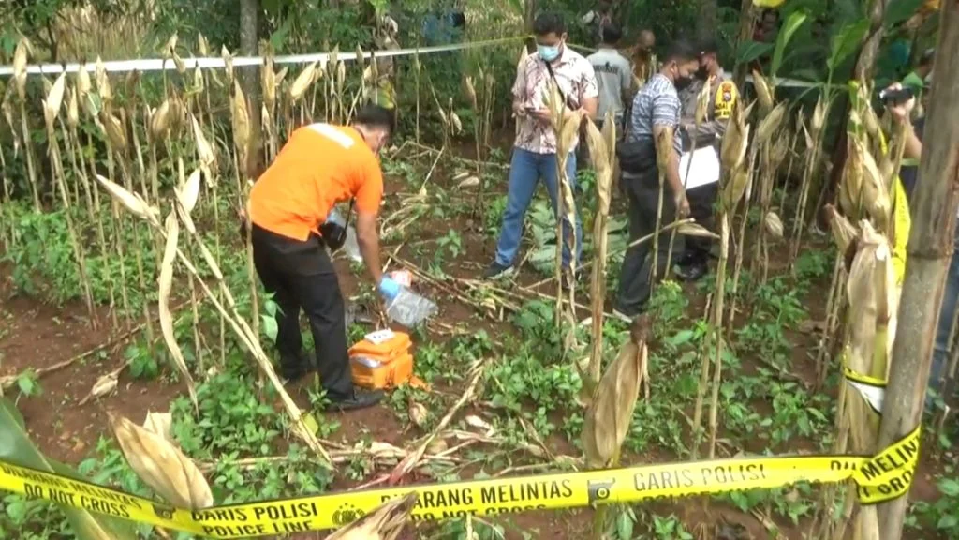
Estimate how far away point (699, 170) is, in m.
4.328
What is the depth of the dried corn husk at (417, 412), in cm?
325.0
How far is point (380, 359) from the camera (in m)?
3.436
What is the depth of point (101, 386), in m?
3.326
